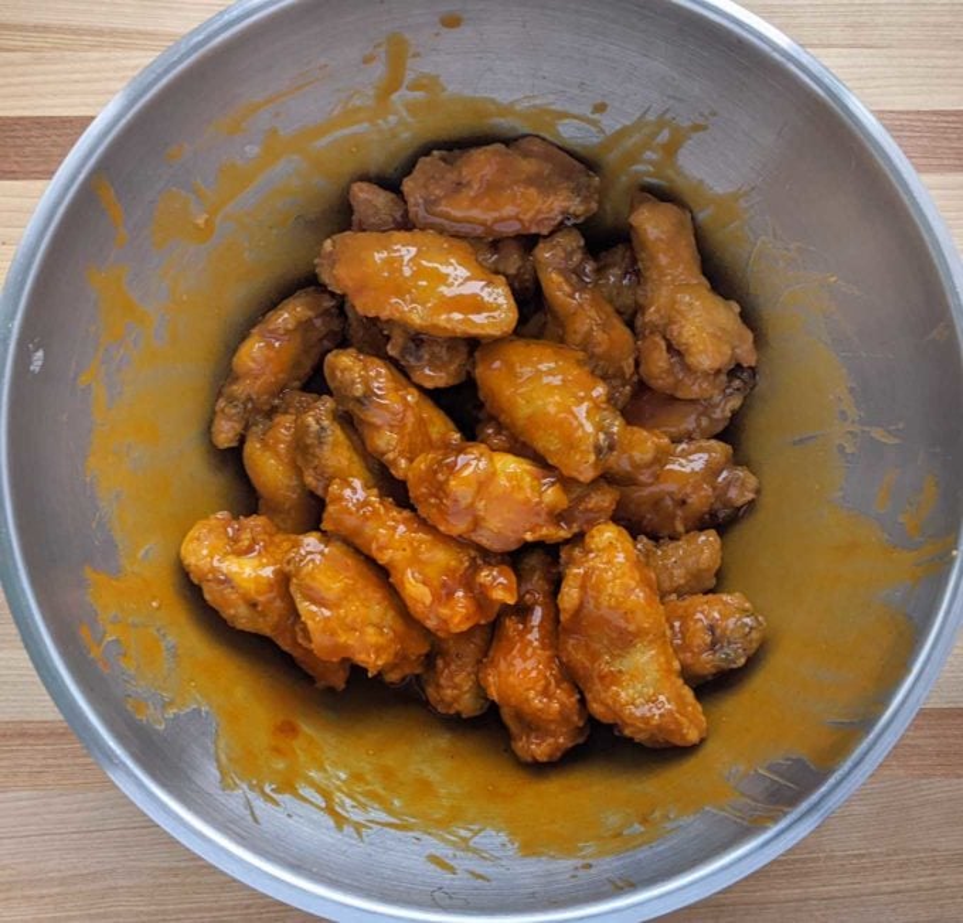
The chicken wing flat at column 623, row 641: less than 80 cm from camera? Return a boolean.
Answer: True
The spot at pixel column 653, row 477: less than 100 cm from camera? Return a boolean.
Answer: True
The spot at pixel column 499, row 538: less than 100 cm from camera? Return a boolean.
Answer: True
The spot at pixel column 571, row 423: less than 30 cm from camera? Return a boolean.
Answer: False
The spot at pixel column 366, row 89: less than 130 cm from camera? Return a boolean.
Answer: True
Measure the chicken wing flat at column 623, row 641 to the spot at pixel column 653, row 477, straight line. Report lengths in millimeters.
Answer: 68 mm.
